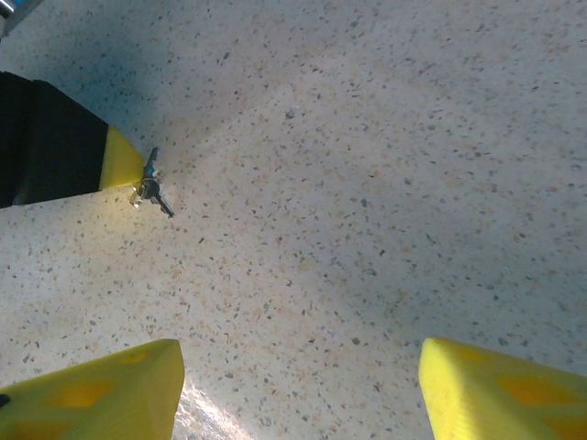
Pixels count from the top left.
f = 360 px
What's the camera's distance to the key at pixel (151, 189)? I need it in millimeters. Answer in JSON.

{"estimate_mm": 225}

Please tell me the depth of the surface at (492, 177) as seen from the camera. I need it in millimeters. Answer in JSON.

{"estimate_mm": 191}

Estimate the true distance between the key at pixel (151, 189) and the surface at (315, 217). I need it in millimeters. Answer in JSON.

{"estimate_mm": 105}

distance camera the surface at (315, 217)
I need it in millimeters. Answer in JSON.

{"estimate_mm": 203}

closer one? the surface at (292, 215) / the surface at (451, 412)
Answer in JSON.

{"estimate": "surface at (451, 412)"}

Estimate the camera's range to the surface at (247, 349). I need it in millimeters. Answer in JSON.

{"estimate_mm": 194}

